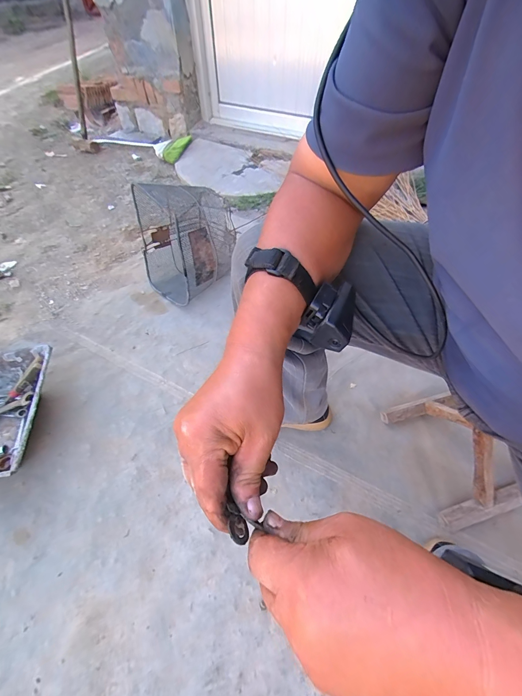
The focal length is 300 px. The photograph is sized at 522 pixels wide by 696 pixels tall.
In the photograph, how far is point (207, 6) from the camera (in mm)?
1135

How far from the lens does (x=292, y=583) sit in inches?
6.29

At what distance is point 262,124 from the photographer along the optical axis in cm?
153.7

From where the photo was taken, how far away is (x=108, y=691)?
0.45 m

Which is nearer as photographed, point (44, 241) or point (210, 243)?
point (210, 243)

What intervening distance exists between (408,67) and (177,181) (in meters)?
1.56

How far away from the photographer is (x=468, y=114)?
155mm

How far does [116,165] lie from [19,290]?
94.9cm

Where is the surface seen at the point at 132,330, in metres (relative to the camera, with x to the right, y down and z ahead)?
(-0.396, -0.052, 0.917)

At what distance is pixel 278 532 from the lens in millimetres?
204

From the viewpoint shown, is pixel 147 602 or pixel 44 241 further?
pixel 44 241

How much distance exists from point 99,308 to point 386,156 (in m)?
0.97

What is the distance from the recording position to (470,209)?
0.18m

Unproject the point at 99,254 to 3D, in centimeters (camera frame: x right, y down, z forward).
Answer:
(-62.7, -36.2, 116.0)

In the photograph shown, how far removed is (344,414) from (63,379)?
2.449ft

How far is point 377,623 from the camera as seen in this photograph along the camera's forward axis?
0.464 ft

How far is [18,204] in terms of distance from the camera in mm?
1351

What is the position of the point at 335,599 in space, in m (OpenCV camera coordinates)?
(0.037, 0.124, 0.147)

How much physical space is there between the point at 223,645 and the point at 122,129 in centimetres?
224.7

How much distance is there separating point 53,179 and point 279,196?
180.8 cm

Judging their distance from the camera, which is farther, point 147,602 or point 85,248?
point 85,248

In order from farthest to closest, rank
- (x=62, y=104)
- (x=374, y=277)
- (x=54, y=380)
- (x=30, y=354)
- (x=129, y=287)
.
(x=62, y=104)
(x=129, y=287)
(x=54, y=380)
(x=30, y=354)
(x=374, y=277)

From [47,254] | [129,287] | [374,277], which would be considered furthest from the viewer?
[47,254]
